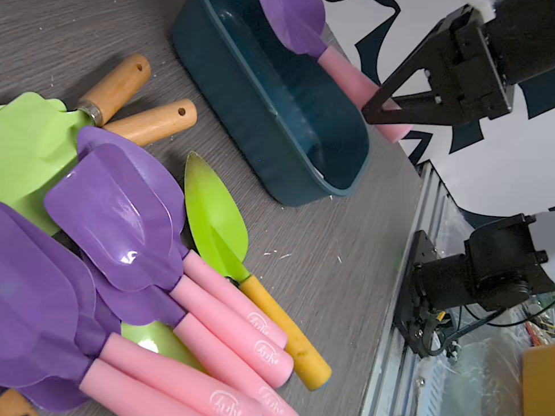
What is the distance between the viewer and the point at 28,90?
0.239 meters

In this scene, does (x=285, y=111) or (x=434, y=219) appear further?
(x=434, y=219)

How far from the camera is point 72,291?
0.197 meters

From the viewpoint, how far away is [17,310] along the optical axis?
0.563 ft

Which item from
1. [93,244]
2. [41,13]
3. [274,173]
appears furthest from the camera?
[274,173]

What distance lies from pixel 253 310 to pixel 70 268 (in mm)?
139

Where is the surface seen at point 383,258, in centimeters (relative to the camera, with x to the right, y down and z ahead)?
(13.5, 6.4, 54.9)

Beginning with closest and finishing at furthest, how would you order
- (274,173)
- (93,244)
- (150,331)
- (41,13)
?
(93,244) → (150,331) → (41,13) → (274,173)

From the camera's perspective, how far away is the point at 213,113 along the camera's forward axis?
15.03 inches

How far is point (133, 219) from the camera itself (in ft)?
0.809

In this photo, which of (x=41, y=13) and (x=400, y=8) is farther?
(x=400, y=8)

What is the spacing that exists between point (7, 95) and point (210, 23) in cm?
17.3

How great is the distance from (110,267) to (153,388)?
75 millimetres

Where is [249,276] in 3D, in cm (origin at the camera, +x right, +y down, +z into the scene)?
(-2.6, 5.4, 32.2)

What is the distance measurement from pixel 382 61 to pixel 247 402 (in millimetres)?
685

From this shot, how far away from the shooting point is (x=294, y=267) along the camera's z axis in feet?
1.299

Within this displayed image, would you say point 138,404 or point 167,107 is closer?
point 138,404

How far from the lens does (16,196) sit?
0.197 m

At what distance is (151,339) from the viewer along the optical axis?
0.238 meters

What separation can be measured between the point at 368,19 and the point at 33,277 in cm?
71.7

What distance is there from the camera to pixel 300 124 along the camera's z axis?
1.635 ft

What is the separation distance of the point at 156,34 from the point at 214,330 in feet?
0.874

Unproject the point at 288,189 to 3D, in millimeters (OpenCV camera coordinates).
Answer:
(7, -16, 392)
